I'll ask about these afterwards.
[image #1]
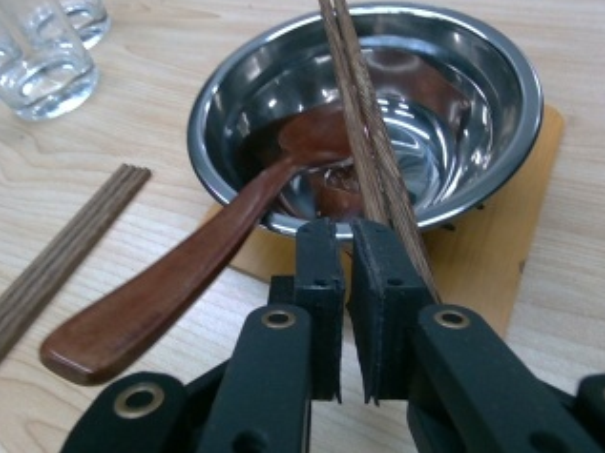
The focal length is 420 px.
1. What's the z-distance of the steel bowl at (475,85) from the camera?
17.6 cm
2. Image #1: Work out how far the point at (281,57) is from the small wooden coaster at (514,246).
13.7 cm
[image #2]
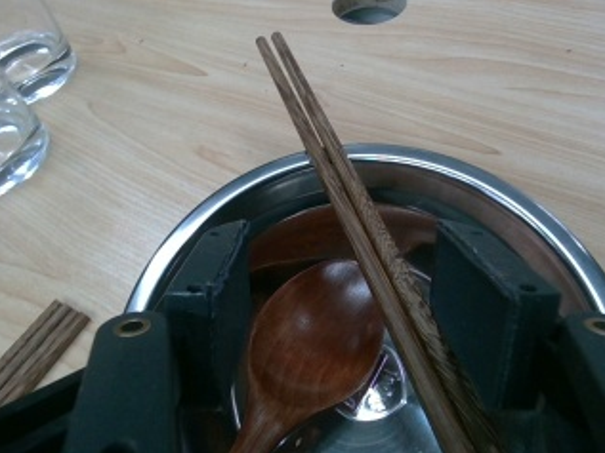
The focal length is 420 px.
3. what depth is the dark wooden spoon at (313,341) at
13.7 cm
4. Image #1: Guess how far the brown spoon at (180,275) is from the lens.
10.2 cm
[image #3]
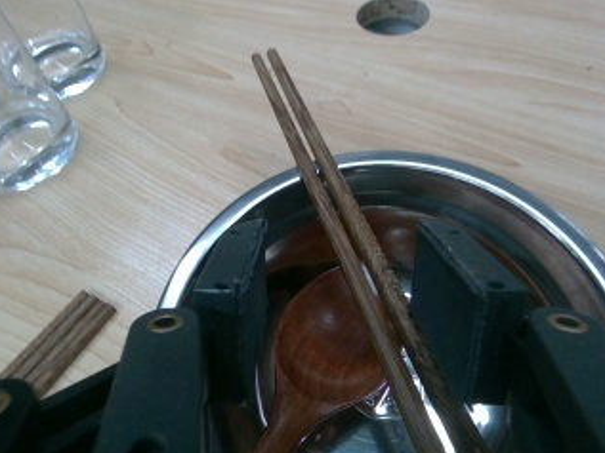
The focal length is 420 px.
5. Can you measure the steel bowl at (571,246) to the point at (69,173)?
24.2 cm
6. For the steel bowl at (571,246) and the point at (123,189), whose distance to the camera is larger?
the point at (123,189)
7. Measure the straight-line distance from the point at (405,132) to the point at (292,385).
15.8 cm
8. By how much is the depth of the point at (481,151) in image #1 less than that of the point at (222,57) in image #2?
10.2 cm
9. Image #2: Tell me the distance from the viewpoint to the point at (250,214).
14.5 cm
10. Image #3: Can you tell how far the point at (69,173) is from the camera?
23.4 cm
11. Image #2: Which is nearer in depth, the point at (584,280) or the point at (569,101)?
the point at (584,280)
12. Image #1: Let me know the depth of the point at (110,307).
9.0 cm
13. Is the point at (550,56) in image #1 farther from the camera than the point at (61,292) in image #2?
yes
